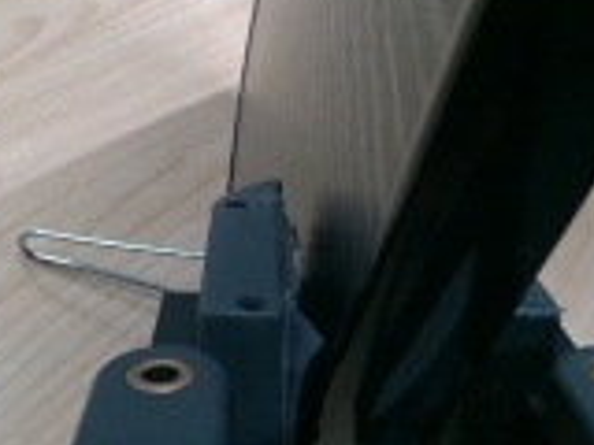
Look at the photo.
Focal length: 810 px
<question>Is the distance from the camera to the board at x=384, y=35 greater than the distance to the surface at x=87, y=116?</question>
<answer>no</answer>
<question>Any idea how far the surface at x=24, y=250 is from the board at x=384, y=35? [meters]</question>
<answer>My estimate is 0.227 m.</answer>
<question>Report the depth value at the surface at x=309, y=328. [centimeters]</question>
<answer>9.6 cm, roughly.</answer>
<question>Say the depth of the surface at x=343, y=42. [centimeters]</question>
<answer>About 11.3 cm.</answer>
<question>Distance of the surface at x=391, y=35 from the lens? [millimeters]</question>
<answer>Around 82 mm.</answer>
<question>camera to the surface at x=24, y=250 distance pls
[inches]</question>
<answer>The surface at x=24, y=250 sits about 11.1 in away.</answer>
